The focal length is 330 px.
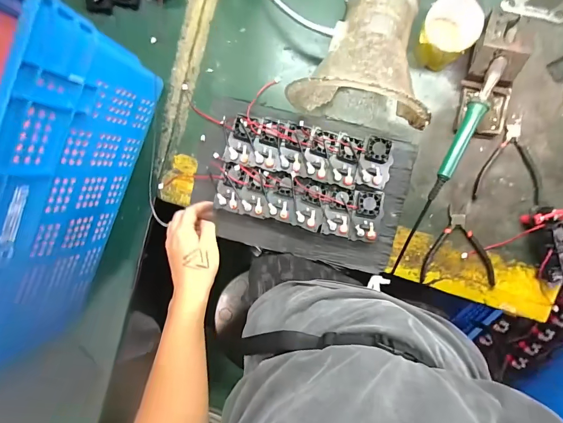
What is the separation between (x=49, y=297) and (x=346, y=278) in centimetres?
51.8

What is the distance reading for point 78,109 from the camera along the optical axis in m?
0.432

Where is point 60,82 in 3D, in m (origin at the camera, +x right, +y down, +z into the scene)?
(-0.265, -0.155, 0.397)

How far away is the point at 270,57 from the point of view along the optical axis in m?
0.597

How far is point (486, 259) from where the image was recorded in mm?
583

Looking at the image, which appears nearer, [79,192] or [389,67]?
[389,67]

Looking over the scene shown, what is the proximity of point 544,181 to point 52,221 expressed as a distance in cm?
79.2

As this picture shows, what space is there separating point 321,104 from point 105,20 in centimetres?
45.5

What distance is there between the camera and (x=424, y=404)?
0.938ft

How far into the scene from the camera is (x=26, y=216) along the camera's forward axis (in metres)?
0.434

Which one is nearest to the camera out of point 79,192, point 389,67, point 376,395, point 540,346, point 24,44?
point 376,395

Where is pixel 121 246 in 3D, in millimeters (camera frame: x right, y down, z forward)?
(-327, 72, 678)

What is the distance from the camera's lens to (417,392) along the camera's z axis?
11.77 inches

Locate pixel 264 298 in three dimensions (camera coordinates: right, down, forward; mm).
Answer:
(-26, 138, 521)

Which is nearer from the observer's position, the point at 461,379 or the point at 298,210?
the point at 461,379

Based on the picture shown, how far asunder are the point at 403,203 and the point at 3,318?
653 mm

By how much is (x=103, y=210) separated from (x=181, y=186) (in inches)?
5.66

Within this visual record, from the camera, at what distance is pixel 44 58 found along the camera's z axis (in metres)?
0.350

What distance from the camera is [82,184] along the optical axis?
0.517m

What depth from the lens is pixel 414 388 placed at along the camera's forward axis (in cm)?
30.5

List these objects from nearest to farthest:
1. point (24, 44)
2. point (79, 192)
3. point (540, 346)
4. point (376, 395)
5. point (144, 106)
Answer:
point (376, 395)
point (24, 44)
point (79, 192)
point (144, 106)
point (540, 346)

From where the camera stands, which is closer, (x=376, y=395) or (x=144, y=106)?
(x=376, y=395)

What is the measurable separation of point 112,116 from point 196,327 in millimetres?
346
